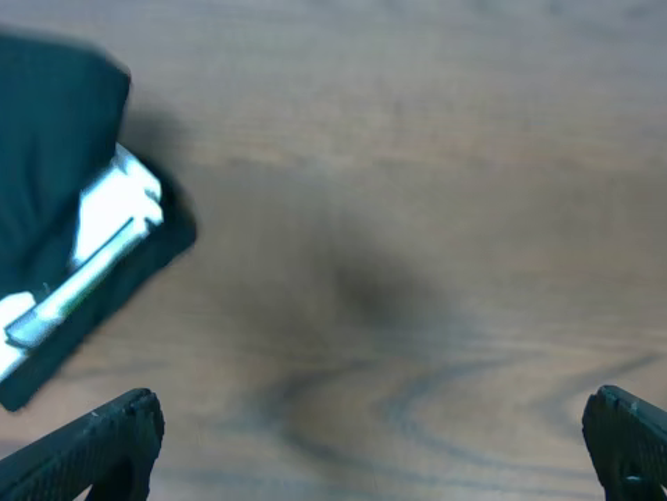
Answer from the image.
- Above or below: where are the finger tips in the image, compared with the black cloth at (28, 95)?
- Below.
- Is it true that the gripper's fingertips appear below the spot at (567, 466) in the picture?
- No.
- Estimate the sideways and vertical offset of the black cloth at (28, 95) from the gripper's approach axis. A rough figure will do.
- Left by 20 centimetres; up by 4 centimetres.
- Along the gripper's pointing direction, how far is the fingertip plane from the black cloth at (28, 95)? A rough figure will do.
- 20 centimetres.
